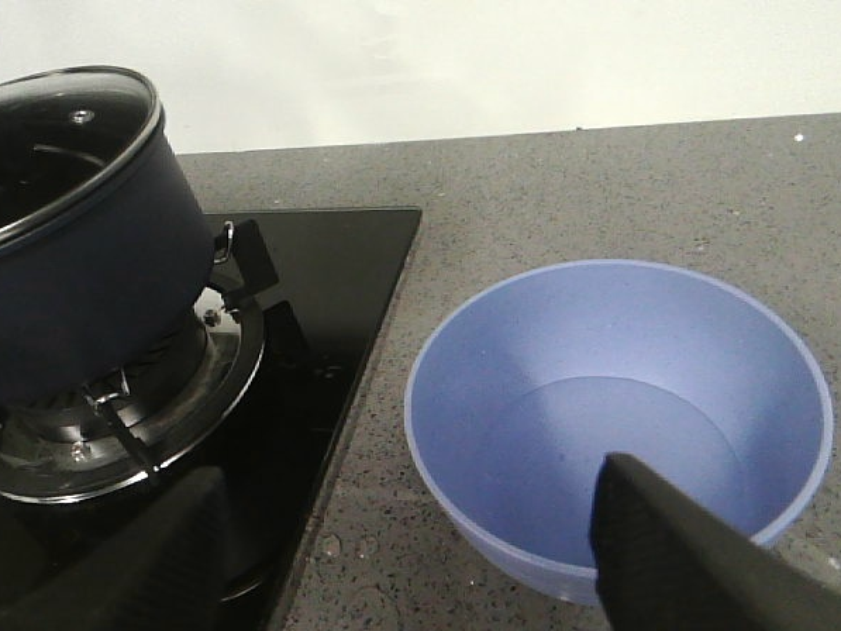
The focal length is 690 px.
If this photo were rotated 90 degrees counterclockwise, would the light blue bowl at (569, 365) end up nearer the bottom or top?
Top.
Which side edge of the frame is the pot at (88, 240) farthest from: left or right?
Right.
